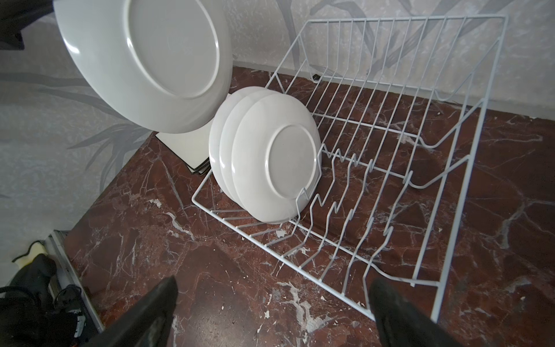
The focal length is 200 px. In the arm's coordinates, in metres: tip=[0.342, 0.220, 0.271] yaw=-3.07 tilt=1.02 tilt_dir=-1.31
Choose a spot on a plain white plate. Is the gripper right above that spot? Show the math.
Plain white plate: pixel (151, 51)
Spot straight below the gripper: (317, 291)
Gap right in the picture: about -0.122 m
Gap up in the picture: about 0.210 m
Picture right, in the arm's axes = (cos(yaw), sin(yaw)) = (cos(-3.07), sin(-3.07)) = (-0.997, -0.072)
Picture up, in the arm's axes = (-sin(yaw), cos(yaw)) = (0.072, -0.997)
Move = gap right * picture right + gap up * picture up = -0.122 * (-0.997, -0.072) + 0.210 * (0.072, -0.997) = (0.137, -0.201) m
New position = tip + move = (0.342, 0.220) + (0.137, -0.201) = (0.479, 0.019) m
Distance to move = sqrt(0.137^2 + (-0.201)^2) = 0.243 m
Lined up (within 0.02 m)? 0.243 >= 0.02, so no
